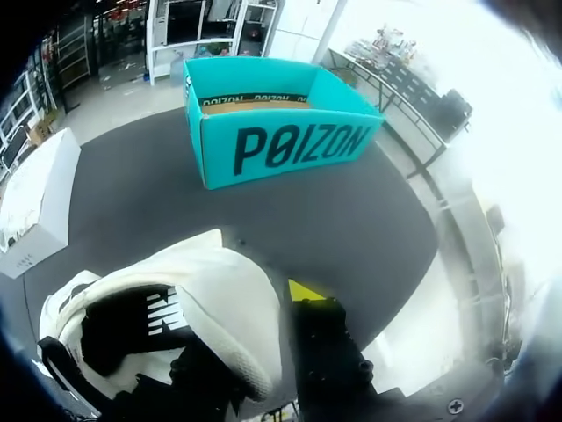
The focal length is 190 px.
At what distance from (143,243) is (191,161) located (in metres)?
0.188

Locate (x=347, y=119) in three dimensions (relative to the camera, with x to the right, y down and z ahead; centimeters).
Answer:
(13.3, -17.3, 29.2)

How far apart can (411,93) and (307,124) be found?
2.418m

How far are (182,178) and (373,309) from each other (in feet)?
1.474

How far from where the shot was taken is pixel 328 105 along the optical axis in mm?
480

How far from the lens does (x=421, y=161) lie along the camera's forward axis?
6.531 feet

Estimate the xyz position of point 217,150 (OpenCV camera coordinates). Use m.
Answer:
(-0.082, -0.089, 0.245)

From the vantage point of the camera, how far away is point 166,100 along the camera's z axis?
157.2 centimetres

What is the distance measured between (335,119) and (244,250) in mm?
271

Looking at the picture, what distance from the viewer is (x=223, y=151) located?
252 mm

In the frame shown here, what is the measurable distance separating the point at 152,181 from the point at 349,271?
0.411 m

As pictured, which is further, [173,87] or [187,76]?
[173,87]

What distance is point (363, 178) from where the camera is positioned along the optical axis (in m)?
0.442

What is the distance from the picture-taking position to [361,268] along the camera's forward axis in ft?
1.059

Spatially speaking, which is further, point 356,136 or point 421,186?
point 421,186

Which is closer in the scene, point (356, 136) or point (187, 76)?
point (187, 76)

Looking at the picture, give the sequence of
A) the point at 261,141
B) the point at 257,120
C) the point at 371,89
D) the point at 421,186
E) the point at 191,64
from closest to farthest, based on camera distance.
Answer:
the point at 257,120
the point at 261,141
the point at 191,64
the point at 421,186
the point at 371,89

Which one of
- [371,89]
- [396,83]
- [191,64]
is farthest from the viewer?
[371,89]

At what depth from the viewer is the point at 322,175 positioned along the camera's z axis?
15.94 inches

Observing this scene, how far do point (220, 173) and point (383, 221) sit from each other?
374 mm

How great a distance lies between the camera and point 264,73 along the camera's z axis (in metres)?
0.402

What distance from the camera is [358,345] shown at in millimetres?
250

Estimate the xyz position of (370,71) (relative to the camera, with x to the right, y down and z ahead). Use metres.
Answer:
(1.325, -1.976, 1.766)
